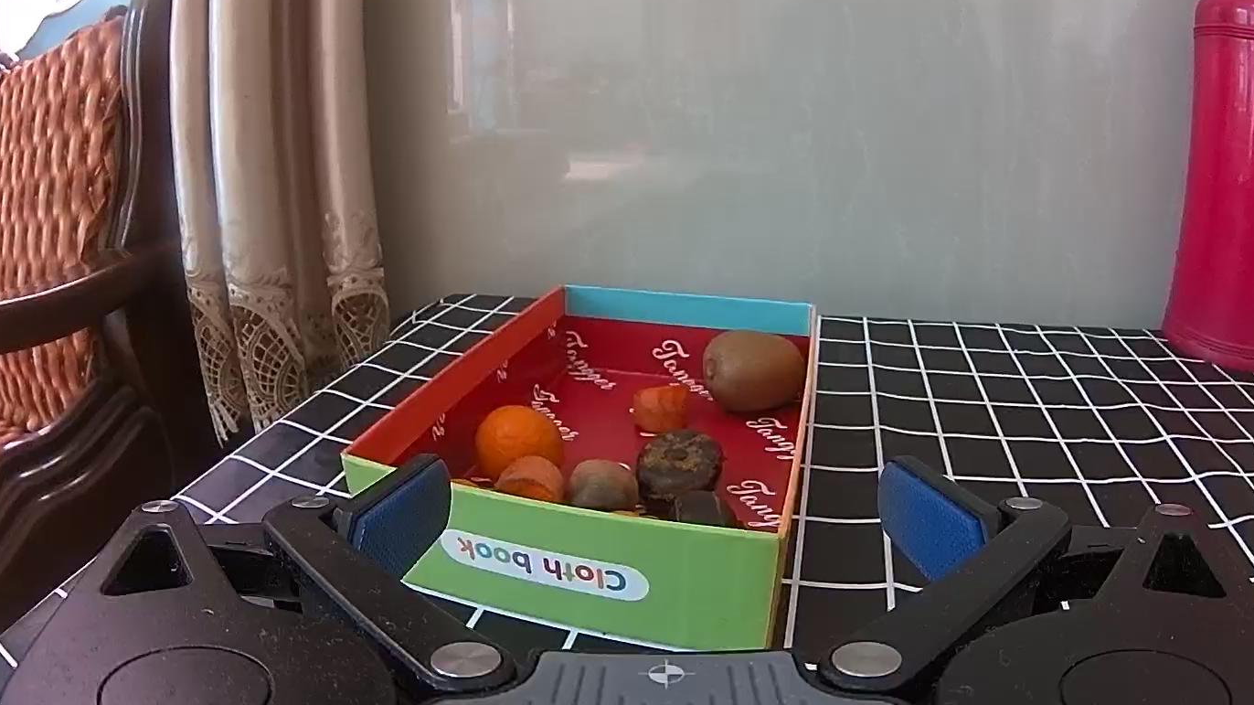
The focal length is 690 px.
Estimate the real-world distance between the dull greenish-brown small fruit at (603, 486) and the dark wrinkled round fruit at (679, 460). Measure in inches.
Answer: Approximately 1.6 inches.
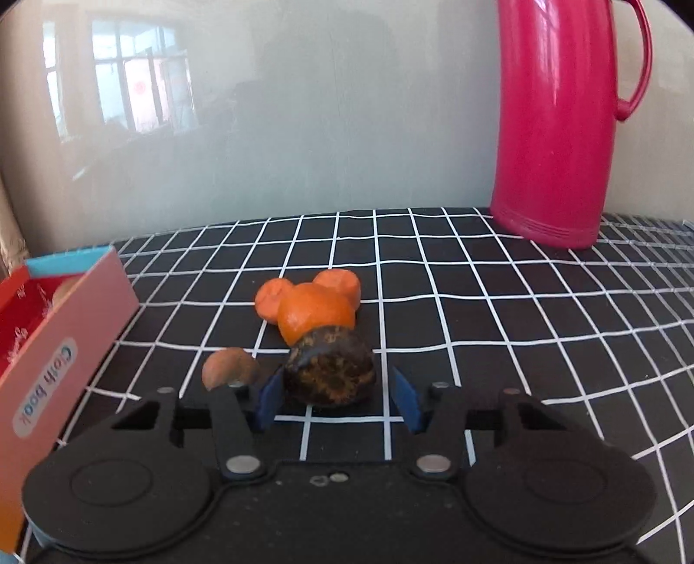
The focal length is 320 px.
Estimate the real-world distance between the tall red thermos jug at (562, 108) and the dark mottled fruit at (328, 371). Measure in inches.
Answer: Approximately 11.5 inches.
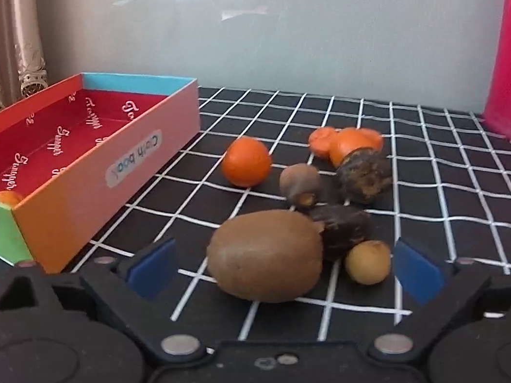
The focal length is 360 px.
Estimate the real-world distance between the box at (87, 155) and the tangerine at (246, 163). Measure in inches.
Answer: Approximately 4.7 inches.
